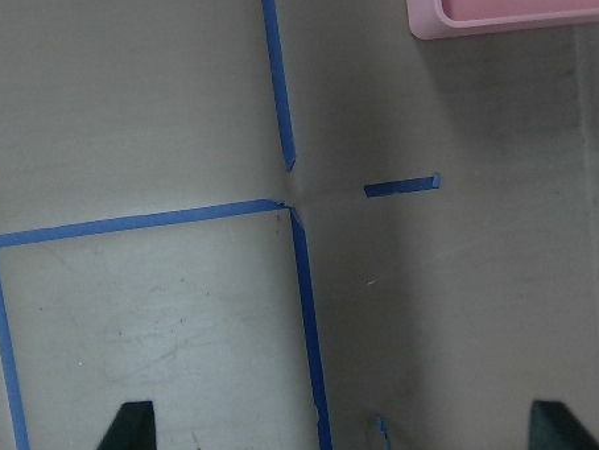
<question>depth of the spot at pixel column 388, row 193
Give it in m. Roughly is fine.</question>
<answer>~0.49 m.</answer>
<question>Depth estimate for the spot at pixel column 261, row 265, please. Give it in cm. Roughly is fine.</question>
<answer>~49 cm.</answer>
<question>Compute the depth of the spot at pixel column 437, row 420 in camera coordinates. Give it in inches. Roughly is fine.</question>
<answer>~20 in.</answer>
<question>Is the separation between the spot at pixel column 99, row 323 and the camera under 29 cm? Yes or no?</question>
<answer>No.</answer>
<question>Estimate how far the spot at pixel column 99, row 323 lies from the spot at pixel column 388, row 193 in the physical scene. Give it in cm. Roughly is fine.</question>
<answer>~25 cm.</answer>
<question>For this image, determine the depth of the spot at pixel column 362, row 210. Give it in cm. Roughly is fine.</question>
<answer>~49 cm.</answer>
